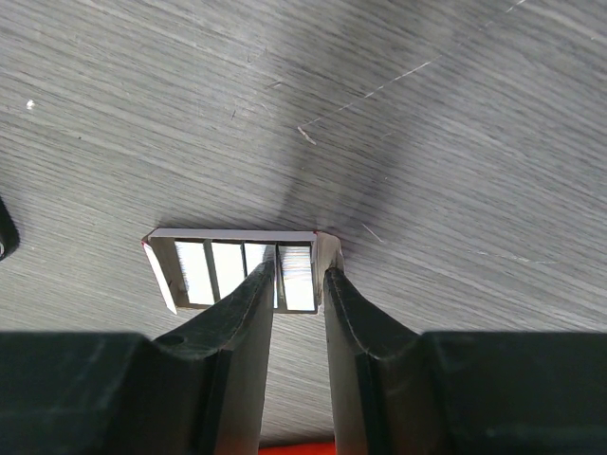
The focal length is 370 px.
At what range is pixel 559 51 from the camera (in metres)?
0.102

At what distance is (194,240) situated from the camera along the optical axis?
0.150 meters

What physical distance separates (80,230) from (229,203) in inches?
2.81

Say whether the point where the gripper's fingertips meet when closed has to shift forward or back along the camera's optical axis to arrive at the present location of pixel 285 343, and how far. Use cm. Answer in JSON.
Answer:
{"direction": "forward", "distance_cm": 4.3}

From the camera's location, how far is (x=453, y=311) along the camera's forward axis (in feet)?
0.546

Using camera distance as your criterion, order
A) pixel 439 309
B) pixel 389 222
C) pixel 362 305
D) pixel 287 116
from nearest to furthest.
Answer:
pixel 362 305
pixel 287 116
pixel 389 222
pixel 439 309

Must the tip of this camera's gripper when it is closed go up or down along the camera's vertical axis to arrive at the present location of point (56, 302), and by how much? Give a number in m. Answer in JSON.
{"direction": "down", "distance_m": 0.021}

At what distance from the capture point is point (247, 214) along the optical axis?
14.6 cm

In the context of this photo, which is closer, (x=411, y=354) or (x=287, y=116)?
(x=411, y=354)

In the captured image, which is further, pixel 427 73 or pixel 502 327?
pixel 502 327

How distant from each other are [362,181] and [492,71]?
51 mm

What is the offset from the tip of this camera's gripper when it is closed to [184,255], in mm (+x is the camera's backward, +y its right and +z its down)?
(-5, -47, -6)

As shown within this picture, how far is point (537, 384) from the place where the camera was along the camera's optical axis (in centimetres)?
3.1

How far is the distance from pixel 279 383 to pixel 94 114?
0.168 meters

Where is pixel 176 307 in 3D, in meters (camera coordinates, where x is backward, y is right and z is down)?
(-0.175, -0.060, 0.038)

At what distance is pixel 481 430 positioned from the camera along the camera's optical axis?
29mm

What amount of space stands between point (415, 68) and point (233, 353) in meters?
0.093

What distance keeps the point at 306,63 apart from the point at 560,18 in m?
0.069

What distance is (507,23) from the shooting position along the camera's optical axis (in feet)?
0.326

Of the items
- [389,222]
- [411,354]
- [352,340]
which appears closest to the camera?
[411,354]

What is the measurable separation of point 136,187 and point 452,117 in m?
0.117

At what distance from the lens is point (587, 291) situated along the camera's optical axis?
0.152 m

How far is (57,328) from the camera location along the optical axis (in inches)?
8.09

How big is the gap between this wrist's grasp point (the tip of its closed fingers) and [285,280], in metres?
0.012

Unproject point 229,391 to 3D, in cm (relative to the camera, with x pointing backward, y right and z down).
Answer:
(-6.3, -1.3, 2.8)

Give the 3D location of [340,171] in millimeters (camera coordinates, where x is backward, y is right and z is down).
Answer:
(-131, 13, -20)
